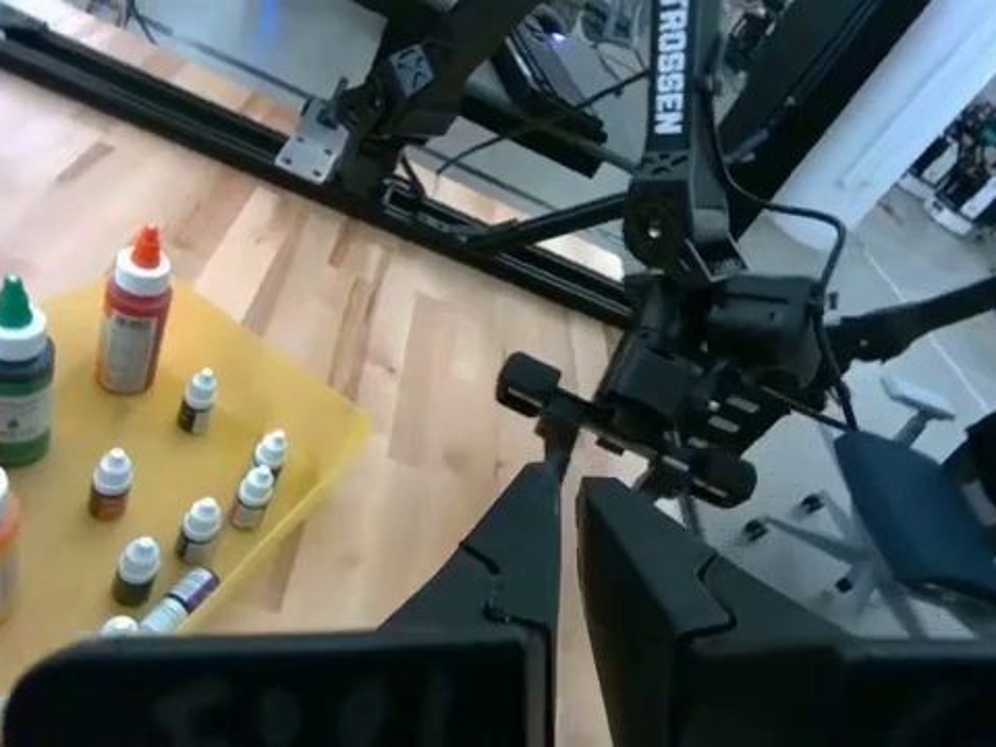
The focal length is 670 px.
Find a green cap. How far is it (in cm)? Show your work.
Pixel: (13, 314)
Edge pixels: (12, 274), (12, 326)
Size in the image = 326 - 274 = 52 px
Real size ~ 2.5 cm
Depth = focal length * real size / size in the image = 670 * 2.5 / 52 = 32.2 cm
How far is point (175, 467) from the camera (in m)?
0.410
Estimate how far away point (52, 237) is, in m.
0.489
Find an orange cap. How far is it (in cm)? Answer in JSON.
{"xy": [146, 252], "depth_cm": 37.2}
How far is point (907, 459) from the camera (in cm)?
193.6
